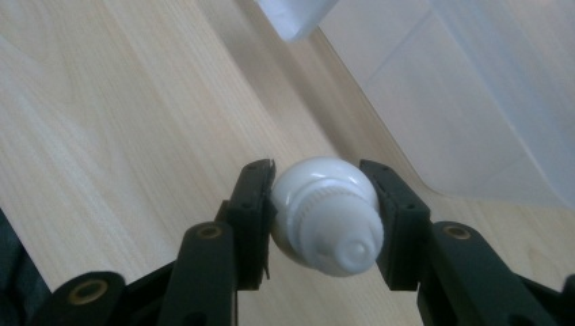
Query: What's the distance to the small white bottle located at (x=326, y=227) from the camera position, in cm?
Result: The small white bottle located at (x=326, y=227) sits about 6.8 cm away.
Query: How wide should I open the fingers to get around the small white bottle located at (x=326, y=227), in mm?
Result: 27 mm wide.
